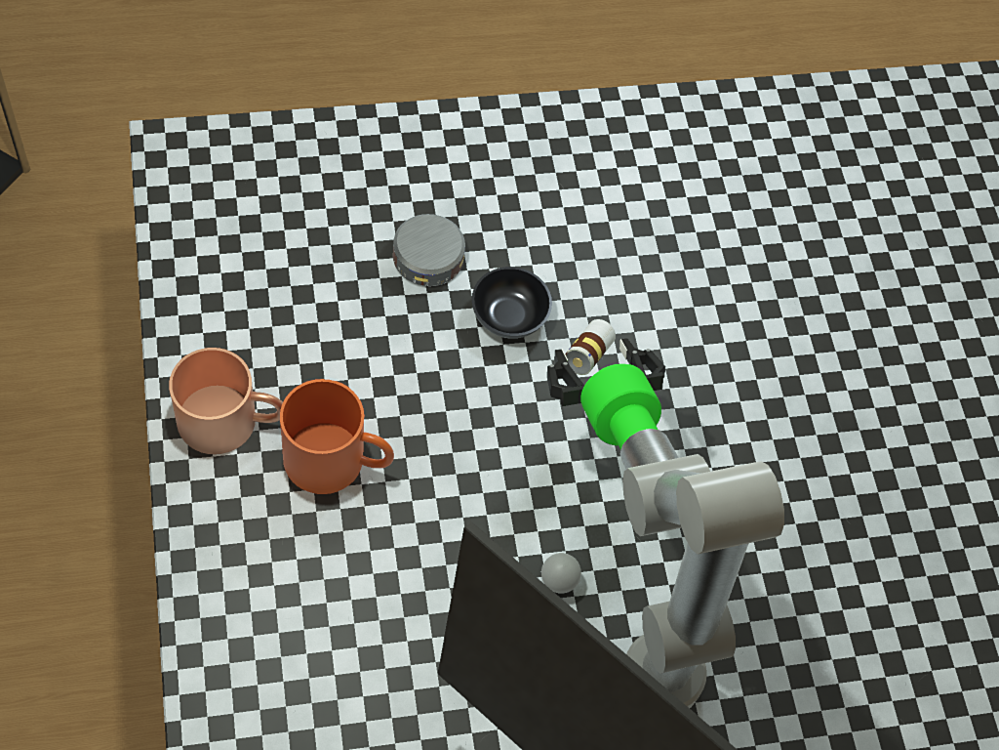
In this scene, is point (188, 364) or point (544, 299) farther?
point (544, 299)

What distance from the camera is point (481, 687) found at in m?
1.41

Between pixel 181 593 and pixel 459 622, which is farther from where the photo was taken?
pixel 181 593

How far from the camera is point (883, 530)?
171.5 centimetres

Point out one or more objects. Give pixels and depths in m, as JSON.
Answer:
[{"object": "can", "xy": [428, 250], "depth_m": 1.798}, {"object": "bowl", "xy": [511, 302], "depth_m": 1.810}]

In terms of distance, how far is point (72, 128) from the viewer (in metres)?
2.78

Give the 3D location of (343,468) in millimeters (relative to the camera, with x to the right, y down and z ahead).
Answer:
(-166, 100, 1634)

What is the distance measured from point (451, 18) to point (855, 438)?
1525 millimetres

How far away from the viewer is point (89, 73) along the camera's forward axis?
9.315 feet

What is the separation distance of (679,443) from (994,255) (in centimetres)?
50.2

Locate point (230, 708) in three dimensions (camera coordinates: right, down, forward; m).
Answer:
(-0.273, 0.339, 1.553)

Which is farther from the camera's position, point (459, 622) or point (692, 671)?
point (692, 671)

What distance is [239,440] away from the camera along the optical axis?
1.68 m

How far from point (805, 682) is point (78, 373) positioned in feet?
4.64

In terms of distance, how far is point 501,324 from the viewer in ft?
5.89

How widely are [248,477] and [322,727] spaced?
291 millimetres

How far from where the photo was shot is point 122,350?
257.0cm

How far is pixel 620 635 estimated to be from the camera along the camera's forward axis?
64.11 inches
